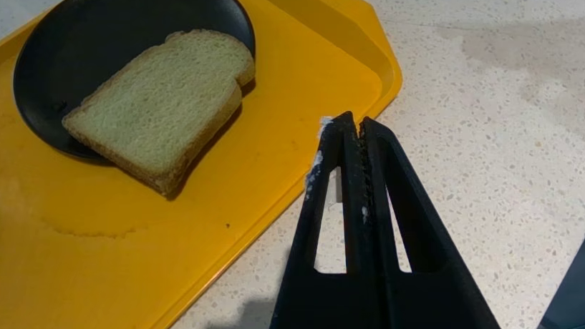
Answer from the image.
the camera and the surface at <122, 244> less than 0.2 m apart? no
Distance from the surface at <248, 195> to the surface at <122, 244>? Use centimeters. 10
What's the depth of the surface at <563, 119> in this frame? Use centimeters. 37
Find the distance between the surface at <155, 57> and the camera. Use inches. 15
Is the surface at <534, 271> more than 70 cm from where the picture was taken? no
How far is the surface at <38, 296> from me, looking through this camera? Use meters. 0.34
